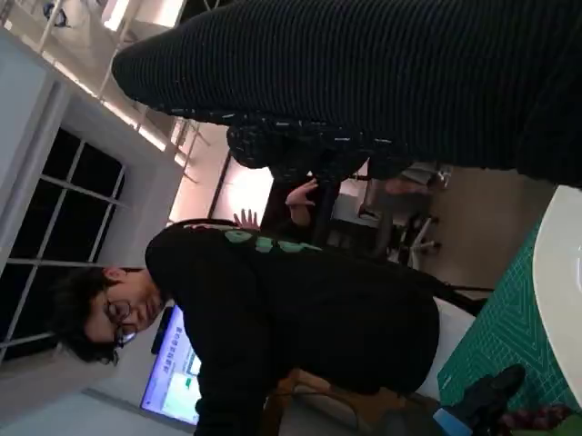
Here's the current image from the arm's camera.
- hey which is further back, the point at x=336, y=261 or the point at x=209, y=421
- The point at x=336, y=261 lies farther out.
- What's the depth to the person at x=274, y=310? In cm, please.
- 62.6 cm.
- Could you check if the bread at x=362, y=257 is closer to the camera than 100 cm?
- I can't see the bread here.
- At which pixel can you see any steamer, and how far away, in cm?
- I can't see the steamer here.
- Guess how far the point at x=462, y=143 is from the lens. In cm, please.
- The point at x=462, y=143 sits about 6.3 cm away.
